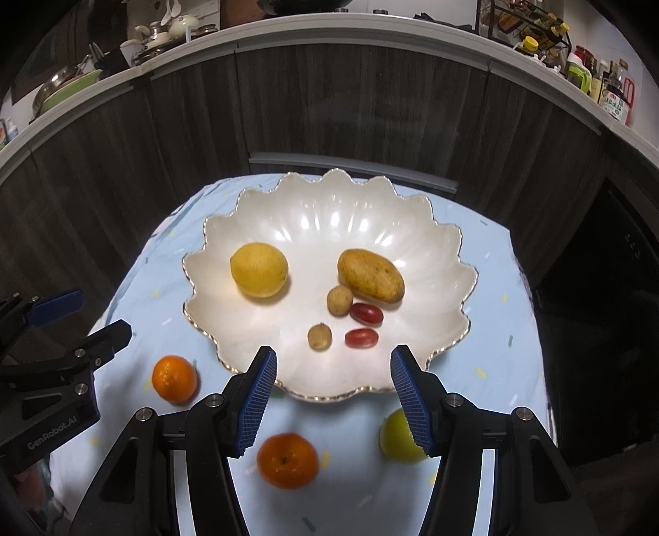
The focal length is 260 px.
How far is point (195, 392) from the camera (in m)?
0.20
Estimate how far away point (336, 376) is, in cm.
20.7
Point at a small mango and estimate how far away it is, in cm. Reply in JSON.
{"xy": [370, 275], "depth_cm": 24.6}
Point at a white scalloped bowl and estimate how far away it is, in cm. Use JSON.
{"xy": [330, 231], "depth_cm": 32.4}
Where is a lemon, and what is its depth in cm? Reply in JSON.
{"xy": [258, 269], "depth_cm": 23.1}
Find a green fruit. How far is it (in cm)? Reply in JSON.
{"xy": [398, 438], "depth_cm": 15.5}
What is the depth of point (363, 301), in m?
0.27
